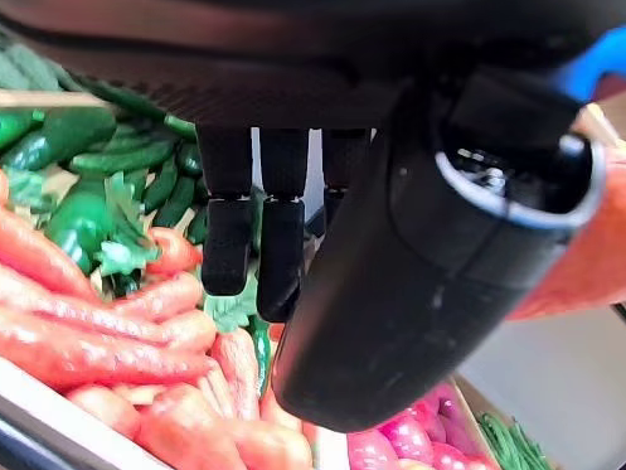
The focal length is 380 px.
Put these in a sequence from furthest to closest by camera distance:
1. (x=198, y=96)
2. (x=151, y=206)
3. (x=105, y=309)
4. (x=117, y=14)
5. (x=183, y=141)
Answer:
(x=183, y=141), (x=151, y=206), (x=105, y=309), (x=198, y=96), (x=117, y=14)

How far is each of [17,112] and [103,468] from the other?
30.7 cm

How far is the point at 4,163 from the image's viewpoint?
32.2cm

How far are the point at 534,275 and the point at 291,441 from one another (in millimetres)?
257

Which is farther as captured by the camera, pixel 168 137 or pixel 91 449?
pixel 168 137

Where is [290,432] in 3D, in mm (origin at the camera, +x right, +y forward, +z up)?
(-15, 275, -139)

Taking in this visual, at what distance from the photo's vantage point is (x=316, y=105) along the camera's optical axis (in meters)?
0.071

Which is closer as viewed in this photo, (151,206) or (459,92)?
(459,92)

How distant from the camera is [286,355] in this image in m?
0.095

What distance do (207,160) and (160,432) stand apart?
167 mm

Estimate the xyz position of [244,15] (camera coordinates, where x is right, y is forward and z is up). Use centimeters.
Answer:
(-0.8, 4.8, 2.8)

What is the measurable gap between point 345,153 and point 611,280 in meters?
0.085

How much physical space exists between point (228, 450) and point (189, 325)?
103 millimetres

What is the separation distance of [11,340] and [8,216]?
91 millimetres

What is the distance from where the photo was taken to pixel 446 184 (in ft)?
0.164

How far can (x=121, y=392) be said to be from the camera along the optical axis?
0.758 feet

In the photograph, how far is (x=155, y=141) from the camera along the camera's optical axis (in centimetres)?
48.5

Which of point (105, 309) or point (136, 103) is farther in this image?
point (136, 103)

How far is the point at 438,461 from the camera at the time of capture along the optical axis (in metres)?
0.445

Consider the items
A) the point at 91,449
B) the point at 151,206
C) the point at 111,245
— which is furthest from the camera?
the point at 151,206

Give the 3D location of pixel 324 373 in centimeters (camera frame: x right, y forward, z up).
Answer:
(0.3, 8.5, -3.0)

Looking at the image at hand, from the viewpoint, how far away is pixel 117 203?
352 mm

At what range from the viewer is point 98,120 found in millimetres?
417
